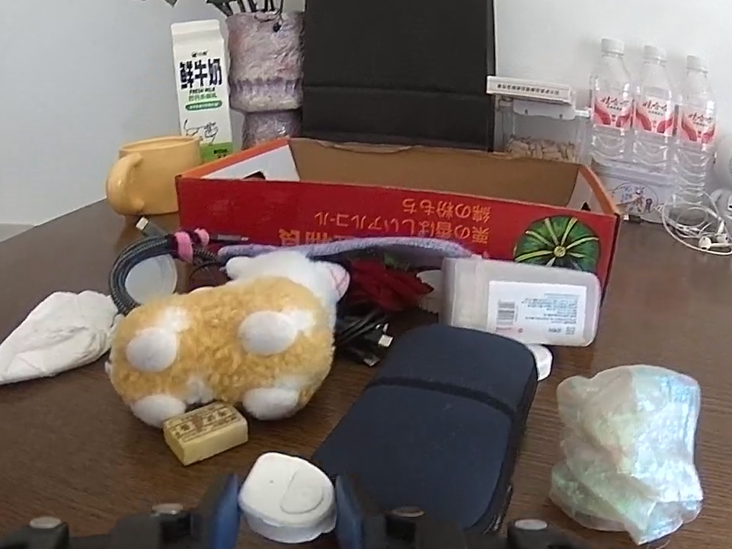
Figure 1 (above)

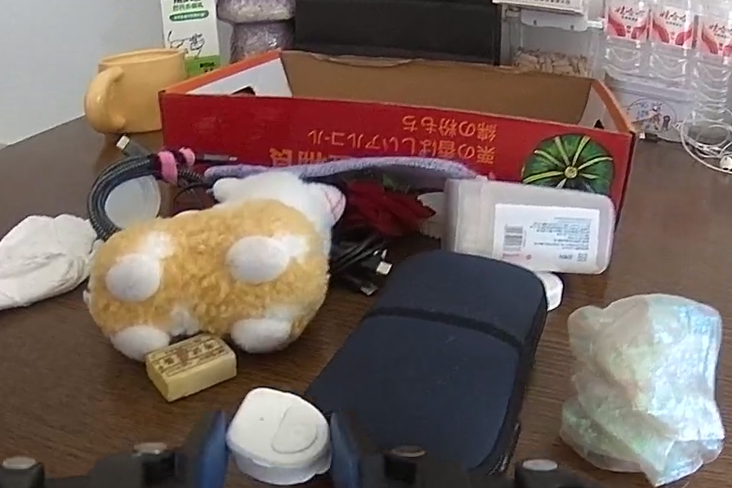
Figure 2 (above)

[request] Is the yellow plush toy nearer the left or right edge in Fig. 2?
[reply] left
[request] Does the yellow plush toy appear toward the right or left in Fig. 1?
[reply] left
